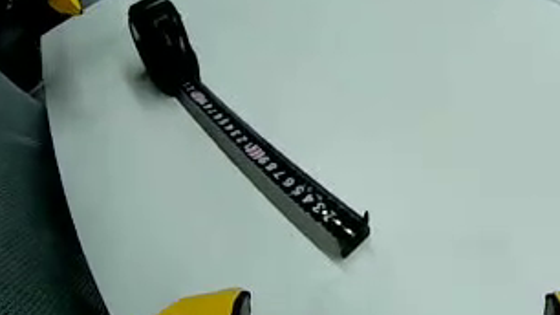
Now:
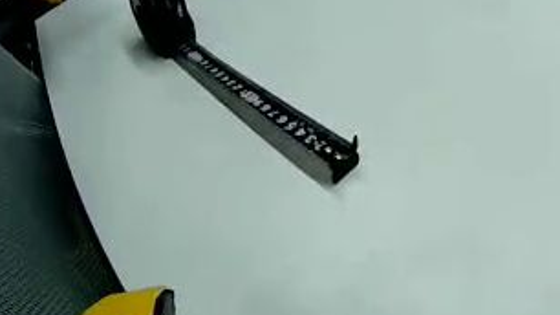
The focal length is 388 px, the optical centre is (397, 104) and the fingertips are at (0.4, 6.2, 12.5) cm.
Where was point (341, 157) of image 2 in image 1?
[351, 232]
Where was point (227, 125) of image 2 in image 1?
[231, 180]
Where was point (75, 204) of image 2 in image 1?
[78, 256]
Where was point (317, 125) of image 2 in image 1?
[326, 192]
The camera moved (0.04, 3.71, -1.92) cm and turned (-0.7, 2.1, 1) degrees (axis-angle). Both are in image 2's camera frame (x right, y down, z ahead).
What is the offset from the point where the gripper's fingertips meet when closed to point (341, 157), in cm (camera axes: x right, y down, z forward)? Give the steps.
Same point in image 1: (351, 232)
Lens distortion: small
With the camera's turn undone = (351, 232) rotated by (0.7, -2.1, -1) degrees = (339, 228)
Disparity in y = 228 - 157 = 71 px
Pixels from centre = 228 - 104 = 124 px
Depth = (focal length · move down - pixels from centre · move ahead) / disparity = (388 · 3.71 - 124 · (-1.92)) / 71 = (1439.48 - (-238.08)) / 71 = 1677.56 / 71 = 23.6 cm
Right of the camera = (x - centre x) · depth / focal length = (341 - 397) · 23.6 / 388 = -3.4 cm
Down from the camera = (y - centre y) · depth / focal length = (157 - 104) · 23.6 / 388 = 3.2 cm
Offset = (right, down, depth) - fingertips = (-3.4, 3.2, 23.6) - (0.4, 6.2, 12.5) = (-3.8, -3.0, 11.1) cm
Would the fingertips close on that exact spot? no
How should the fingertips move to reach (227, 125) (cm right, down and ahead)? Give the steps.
Same point in image 1: (231, 180)
Lens distortion: too large to triangulate
Estimated depth ≈ 26.3 cm
Right of the camera ≈ -12.3 cm
Down from the camera ≈ 1.6 cm
Offset = (right, down, depth) - fingertips = (-12.3, 1.6, 26.3) - (0.4, 6.2, 12.5) = (-12.7, -4.6, 13.8) cm
Would the fingertips close on that exact spot? no
